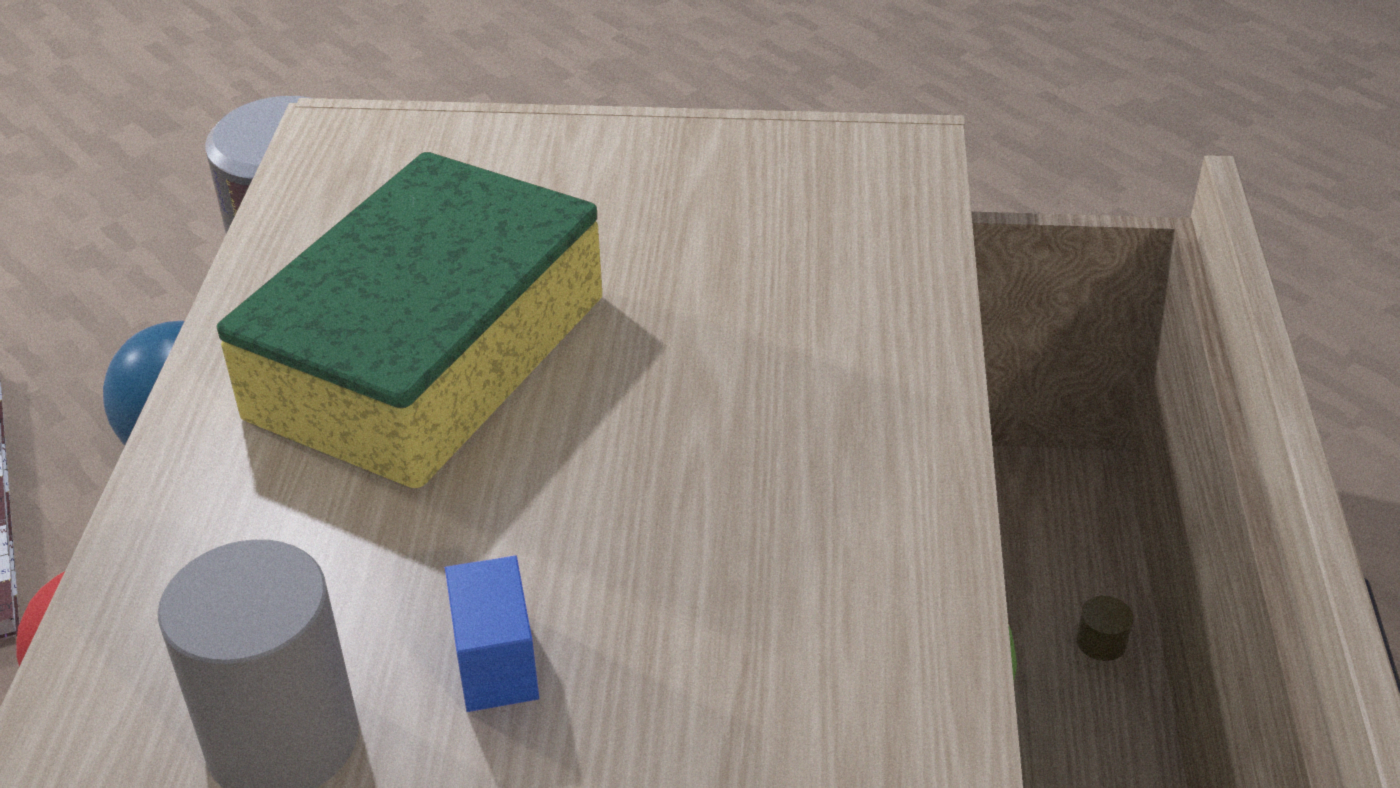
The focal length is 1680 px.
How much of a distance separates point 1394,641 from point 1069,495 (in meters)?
0.144

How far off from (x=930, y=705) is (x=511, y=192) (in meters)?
0.229

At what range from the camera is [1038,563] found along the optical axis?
2.325ft

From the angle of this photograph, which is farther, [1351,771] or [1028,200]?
[1028,200]

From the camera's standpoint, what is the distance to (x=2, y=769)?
440 millimetres

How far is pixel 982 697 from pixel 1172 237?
29.4 centimetres

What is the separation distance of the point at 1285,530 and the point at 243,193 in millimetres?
465

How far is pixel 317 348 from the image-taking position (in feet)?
1.660

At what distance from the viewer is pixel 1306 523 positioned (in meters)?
0.515

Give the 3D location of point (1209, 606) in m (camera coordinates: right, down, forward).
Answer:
(0.182, 0.076, 0.600)

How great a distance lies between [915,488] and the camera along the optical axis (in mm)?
514

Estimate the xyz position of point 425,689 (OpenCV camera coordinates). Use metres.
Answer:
(-0.075, 0.081, 0.458)

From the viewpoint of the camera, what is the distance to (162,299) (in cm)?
86.8

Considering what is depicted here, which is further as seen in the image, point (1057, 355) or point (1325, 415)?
point (1325, 415)

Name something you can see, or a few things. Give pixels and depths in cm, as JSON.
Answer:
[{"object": "cylinder", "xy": [260, 665], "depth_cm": 39.7}, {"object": "sponge", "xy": [414, 316], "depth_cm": 51.7}]

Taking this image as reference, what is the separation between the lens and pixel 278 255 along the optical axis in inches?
23.96

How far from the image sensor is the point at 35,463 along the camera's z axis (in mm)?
776

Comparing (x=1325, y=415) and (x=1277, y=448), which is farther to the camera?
(x=1325, y=415)
